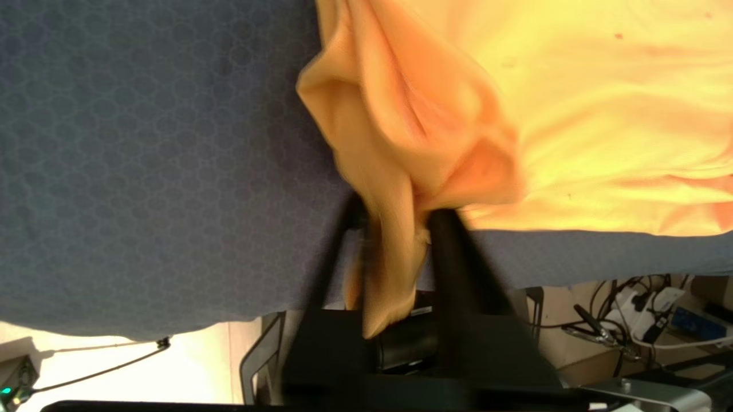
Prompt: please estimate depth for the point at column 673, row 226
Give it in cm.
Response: around 25.9 centimetres

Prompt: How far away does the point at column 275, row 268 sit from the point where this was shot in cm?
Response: around 18.4 centimetres

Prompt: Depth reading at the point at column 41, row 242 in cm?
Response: around 14.3 centimetres

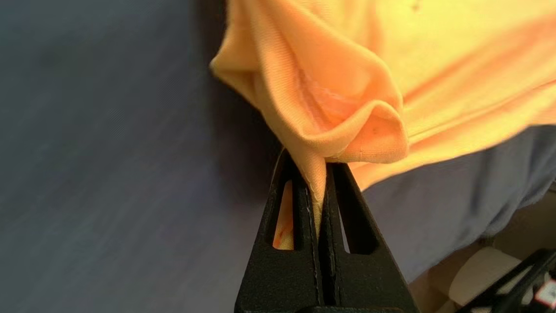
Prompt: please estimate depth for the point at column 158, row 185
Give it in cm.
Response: around 12.1 centimetres

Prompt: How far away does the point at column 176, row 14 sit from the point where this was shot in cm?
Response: around 11.4 centimetres

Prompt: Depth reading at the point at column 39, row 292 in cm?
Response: around 10.8 centimetres

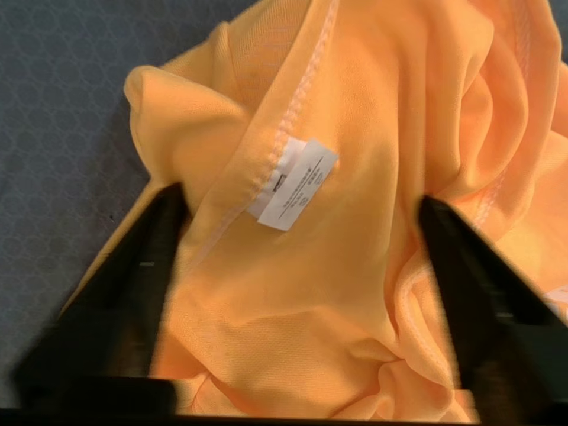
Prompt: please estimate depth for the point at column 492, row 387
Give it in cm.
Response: around 8.0 centimetres

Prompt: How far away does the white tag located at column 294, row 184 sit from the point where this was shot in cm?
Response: around 10.1 centimetres

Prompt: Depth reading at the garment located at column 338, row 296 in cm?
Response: around 12.4 centimetres

